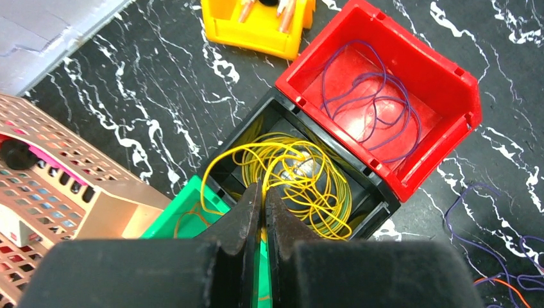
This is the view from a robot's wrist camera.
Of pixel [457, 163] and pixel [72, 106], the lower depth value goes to pixel [457, 163].
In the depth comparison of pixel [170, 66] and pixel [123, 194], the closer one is pixel [123, 194].
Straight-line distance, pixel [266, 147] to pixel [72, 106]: 31 centimetres.
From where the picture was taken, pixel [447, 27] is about 33 centimetres away.
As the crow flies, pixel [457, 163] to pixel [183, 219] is 33 centimetres.
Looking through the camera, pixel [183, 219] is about 33 centimetres away.
